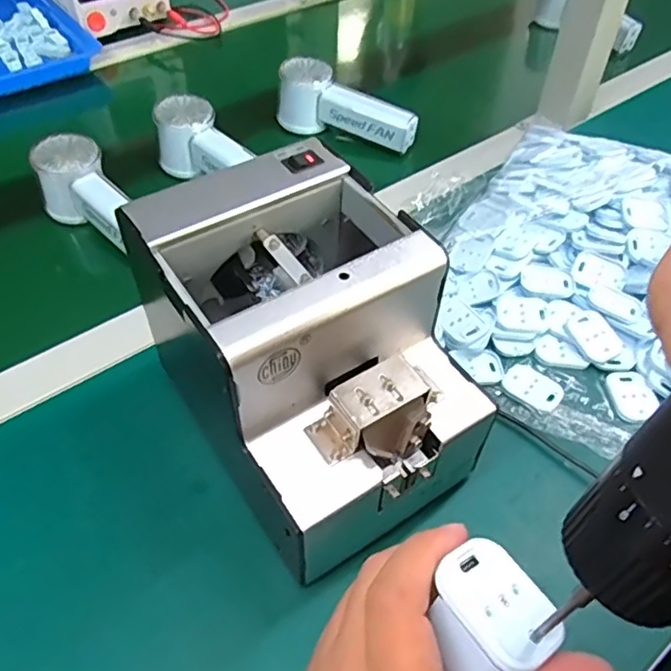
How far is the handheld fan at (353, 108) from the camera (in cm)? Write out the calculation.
Edges: (279, 91), (418, 118)
Physical size ≈ 14.4 cm
Size in the image = √((418 - 279)² + (118 - 91)²) = 142 px
Focal length ≈ 610 px
Distance from the camera = focal length × physical size / size in the image = 610 × 14.4 / 142 = 61.9 cm
